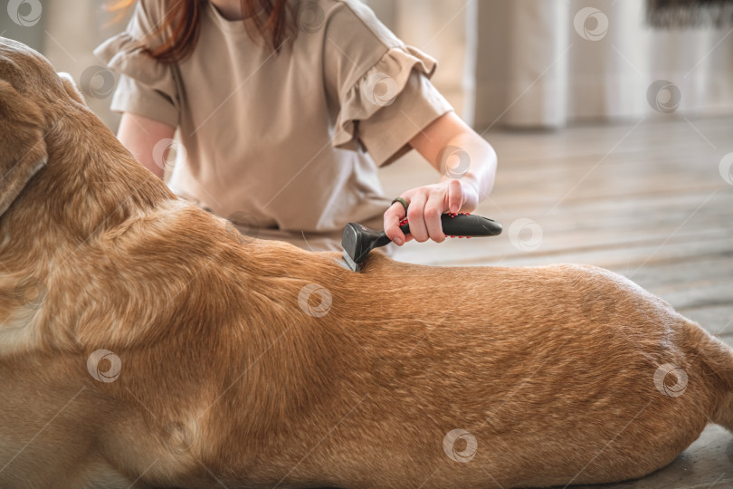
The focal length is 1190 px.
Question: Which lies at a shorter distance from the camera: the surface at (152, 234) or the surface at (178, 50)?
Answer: the surface at (152, 234)

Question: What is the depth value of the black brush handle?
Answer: 113.5 cm

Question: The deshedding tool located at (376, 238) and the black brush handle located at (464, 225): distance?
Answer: 8.6 cm

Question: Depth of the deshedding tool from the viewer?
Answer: 112.9 cm

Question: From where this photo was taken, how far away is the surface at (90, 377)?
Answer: 102.3 cm

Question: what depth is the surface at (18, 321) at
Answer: 101.7 cm

